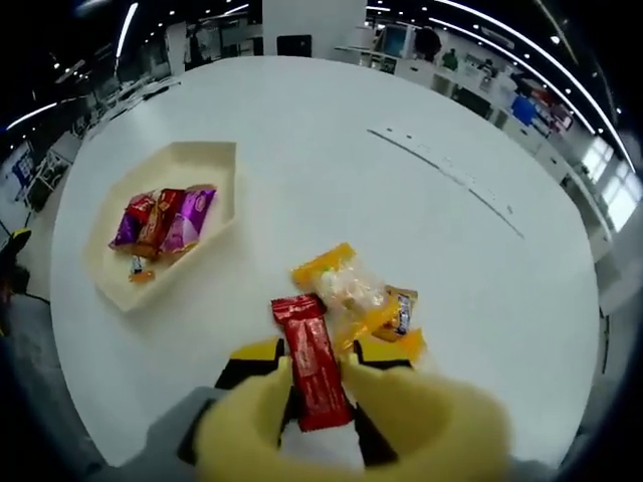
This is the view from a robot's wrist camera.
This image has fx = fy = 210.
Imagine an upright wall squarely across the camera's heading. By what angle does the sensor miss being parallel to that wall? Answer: Roughly 57 deg
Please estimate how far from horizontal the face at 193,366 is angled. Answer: Roughly 0 deg
